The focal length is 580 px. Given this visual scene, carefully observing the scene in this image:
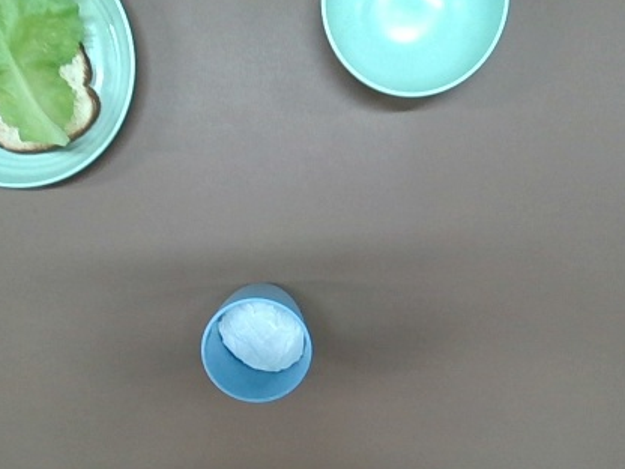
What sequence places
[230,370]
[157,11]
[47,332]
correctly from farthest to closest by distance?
[47,332]
[157,11]
[230,370]

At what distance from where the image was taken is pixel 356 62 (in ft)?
1.502

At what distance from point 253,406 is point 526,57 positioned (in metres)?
0.380

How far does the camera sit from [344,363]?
52.2cm

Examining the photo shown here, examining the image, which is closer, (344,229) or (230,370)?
(230,370)

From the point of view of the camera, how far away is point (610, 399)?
538 millimetres

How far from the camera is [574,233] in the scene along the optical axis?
1.689ft

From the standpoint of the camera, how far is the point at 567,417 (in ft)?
1.768

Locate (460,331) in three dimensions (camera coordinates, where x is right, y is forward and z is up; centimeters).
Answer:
(13.2, 52.2, -8.7)

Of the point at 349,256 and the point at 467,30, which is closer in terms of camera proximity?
the point at 467,30

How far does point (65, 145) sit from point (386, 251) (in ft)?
0.904

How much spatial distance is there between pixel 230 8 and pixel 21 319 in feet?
1.055

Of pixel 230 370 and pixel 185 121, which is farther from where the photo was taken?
pixel 185 121

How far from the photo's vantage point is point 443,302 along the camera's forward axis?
518mm

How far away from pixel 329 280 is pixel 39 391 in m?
0.284

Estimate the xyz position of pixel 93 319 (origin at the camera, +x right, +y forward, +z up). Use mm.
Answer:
(-194, 505, -75)

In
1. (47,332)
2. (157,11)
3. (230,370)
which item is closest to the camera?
(230,370)

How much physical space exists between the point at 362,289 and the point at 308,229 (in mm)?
71

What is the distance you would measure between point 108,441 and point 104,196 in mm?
227

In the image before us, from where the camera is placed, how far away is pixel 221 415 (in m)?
0.523

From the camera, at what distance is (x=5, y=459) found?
1.703ft

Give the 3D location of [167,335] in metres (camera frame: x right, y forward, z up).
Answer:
(-0.130, 0.511, -0.091)

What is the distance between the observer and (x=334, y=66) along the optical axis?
486mm
